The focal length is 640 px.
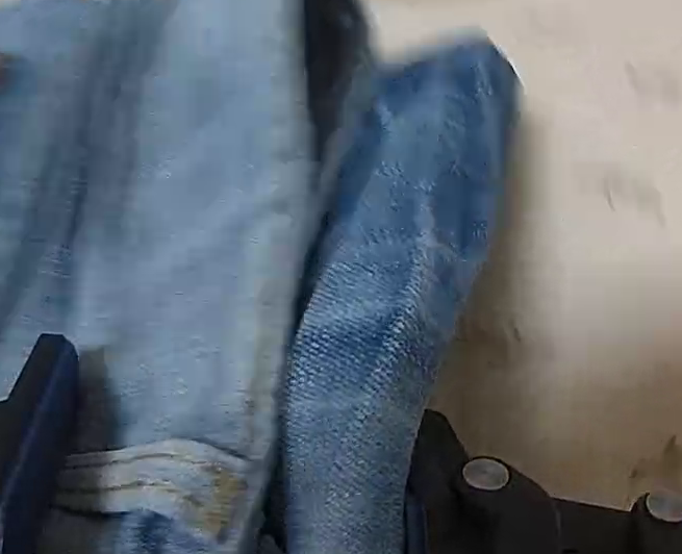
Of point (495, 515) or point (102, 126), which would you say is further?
point (102, 126)

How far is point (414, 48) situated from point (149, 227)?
13.8cm

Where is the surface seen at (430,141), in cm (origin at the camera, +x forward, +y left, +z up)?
(12.8, -1.9, 2.7)

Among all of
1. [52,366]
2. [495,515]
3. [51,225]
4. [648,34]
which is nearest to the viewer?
[495,515]

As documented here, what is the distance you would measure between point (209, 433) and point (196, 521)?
0.015m

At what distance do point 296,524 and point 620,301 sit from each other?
9.9 cm

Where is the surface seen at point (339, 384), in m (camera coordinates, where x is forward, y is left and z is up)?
(0.103, 0.000, -0.017)

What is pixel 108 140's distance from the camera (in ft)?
0.436

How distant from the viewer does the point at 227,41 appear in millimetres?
126

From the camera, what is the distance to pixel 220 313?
0.111m

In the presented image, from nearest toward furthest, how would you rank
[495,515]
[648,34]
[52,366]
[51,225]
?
[495,515] < [52,366] < [51,225] < [648,34]

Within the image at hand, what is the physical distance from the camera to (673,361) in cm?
13.7

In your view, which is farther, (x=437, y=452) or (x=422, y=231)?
(x=422, y=231)

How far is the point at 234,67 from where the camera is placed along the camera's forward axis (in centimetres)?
12.3

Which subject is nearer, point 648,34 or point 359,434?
point 359,434

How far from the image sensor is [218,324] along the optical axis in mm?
110

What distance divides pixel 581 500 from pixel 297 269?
0.264 feet

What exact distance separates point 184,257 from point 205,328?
0.016 metres

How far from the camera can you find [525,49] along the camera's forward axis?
0.205 metres

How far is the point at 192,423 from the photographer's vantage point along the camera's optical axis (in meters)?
0.101

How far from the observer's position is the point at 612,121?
0.179m

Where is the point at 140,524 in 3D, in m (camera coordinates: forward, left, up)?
(0.091, 0.029, -0.039)

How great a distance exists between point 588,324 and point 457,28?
12.5 cm
